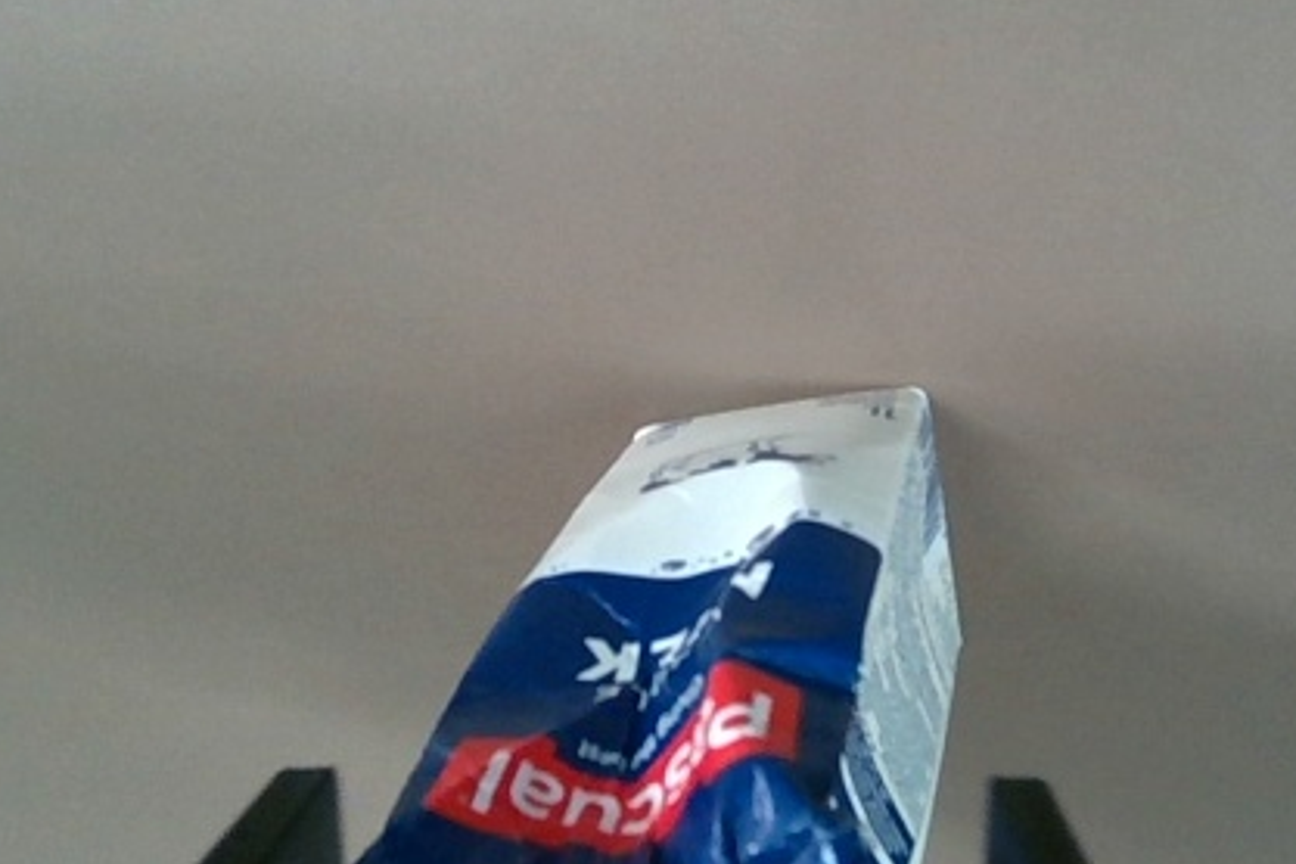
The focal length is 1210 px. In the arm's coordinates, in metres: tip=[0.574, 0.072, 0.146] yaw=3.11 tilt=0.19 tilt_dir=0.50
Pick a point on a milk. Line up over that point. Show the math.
Milk: pixel (719, 682)
Spot straight below the gripper: (800, 491)
Offset right in the picture ≈ 0.008 m, ignoring height (the point only appears left of the landing spot because of the viewpoint)
Offset up in the picture ≈ 0.023 m, ignoring height (the point only appears below the landing spot because of the viewpoint)
Picture right, in the arm's axes = (cos(yaw), sin(yaw)) = (cos(3.11), sin(3.11)) = (-1.000, 0.032)
Picture up, in the arm's axes = (-sin(yaw), cos(yaw)) = (-0.032, -1.000)
Move = offset right × picture right + offset up × picture up = 0.008 × (-1.000, 0.032) + 0.023 × (-0.032, -1.000) = (-0.009, -0.023) m
Goal = tip + move = (0.574, 0.072) + (-0.009, -0.023) = (0.565, 0.049) m
Length of the move = √((-0.009)² + (-0.023)²) = 0.025 m
Lined up already (within 0.02 m)? 0.025 ≥ 0.02, so no
